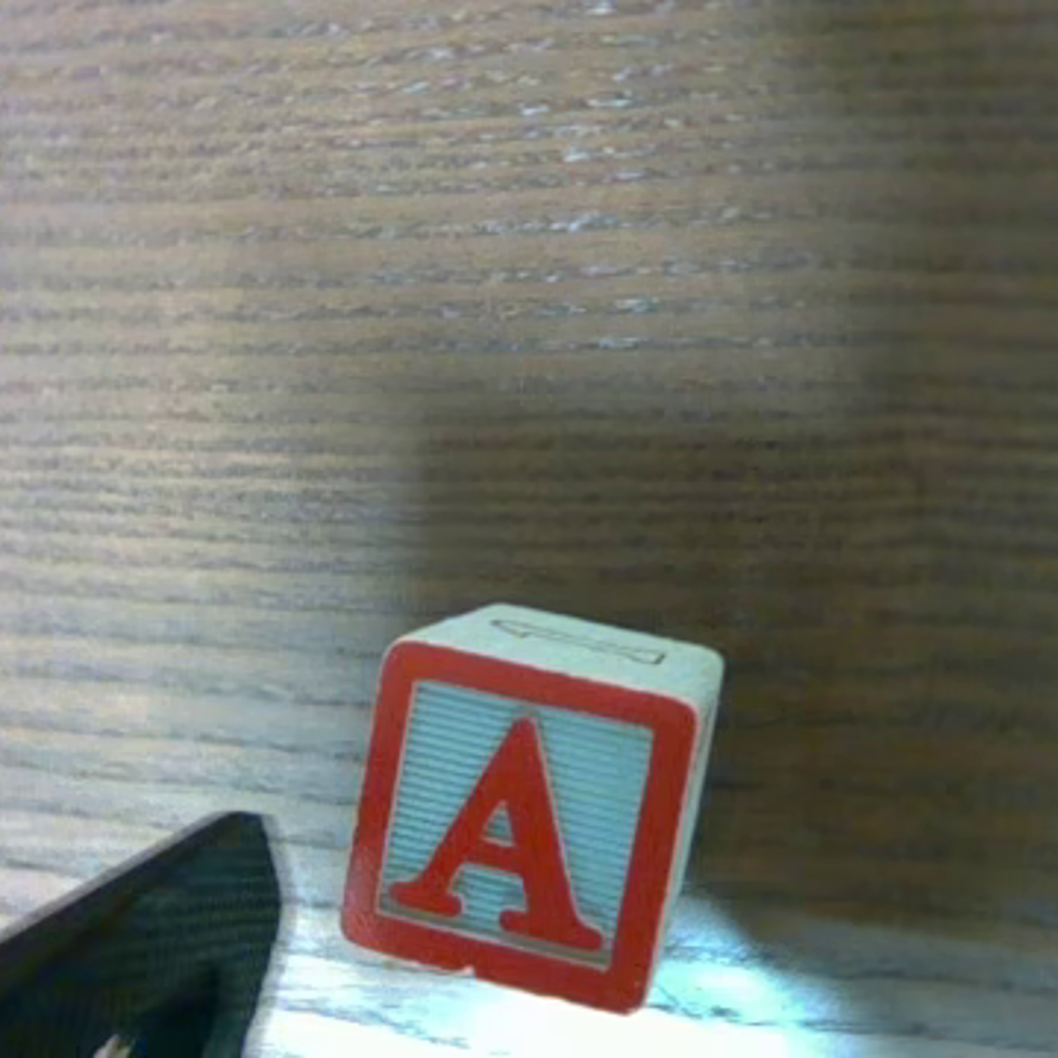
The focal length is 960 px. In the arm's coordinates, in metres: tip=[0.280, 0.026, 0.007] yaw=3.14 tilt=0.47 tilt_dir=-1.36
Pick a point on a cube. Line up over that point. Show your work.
Cube: pixel (542, 718)
Spot straight below the gripper: (662, 869)
Offset right in the picture: about -0.010 m
Offset up in the picture: about 0.017 m
Picture right, in the arm's axes = (cos(yaw), sin(yaw)) = (cos(3.14), sin(3.14)) = (-1.000, 0.002)
Picture up, in the arm's axes = (-sin(yaw), cos(yaw)) = (-0.002, -1.000)
Move = offset right * picture right + offset up * picture up = -0.010 * (-1.000, 0.002) + 0.017 * (-0.002, -1.000) = (0.010, -0.017) m
Target = tip + move = (0.280, 0.026) + (0.010, -0.017) = (0.290, 0.009) m
Length of the move = sqrt(0.010^2 + (-0.017)^2) = 0.01972 m
Lined up to begin with (within 0.02 m)? 0.01972 < 0.02, so yes
